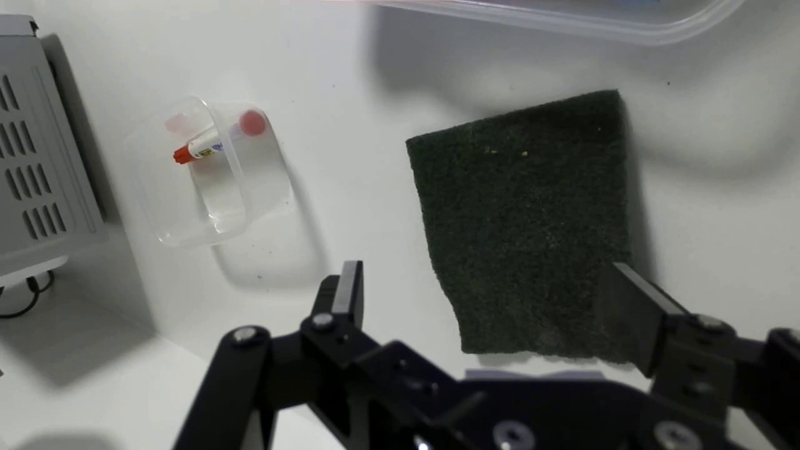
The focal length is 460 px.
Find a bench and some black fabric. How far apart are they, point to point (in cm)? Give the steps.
Bench: pixel (326, 88), depth ≈ 31.6 cm
Black fabric: pixel (525, 213), depth ≈ 24.5 cm
Gap across the image ≈ 14.8 cm
Depth gap = 31.6 - 24.5 = 7.1 cm
Distance = sqrt(gap across the image^2 + depth gap^2) = sqrt(14.8^2 + 7.1^2) = 16.4 cm
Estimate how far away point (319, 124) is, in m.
0.331
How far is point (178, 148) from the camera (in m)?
0.459
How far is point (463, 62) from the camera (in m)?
0.251
